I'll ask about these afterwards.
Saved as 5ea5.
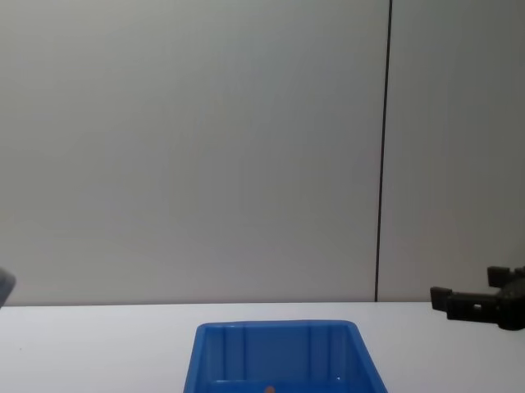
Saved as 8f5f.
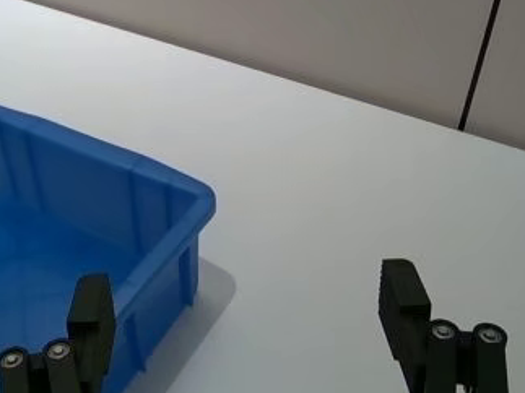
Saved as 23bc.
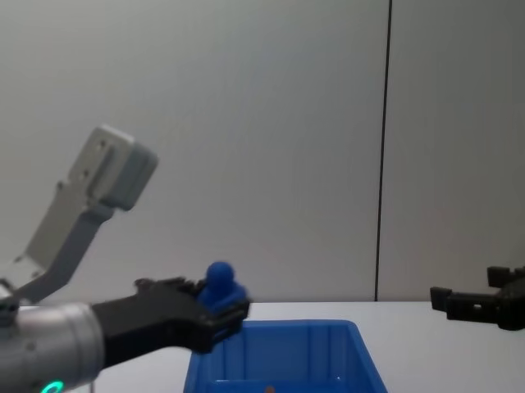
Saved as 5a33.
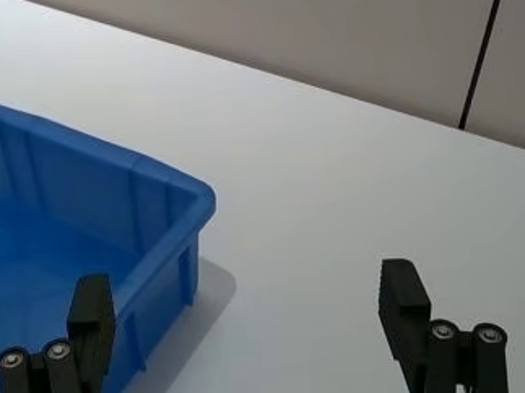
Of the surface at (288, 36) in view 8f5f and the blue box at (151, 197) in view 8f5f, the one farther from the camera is the surface at (288, 36) in view 8f5f.
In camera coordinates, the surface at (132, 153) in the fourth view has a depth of 0.347 metres.
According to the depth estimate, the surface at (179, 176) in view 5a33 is 0.335 metres from the camera.
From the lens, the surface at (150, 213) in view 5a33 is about 0.354 metres away.
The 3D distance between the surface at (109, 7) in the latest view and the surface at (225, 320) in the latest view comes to 0.358 metres.
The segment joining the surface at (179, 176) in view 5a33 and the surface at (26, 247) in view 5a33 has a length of 0.117 metres.
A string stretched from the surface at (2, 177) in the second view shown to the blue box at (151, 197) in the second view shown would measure 0.121 metres.
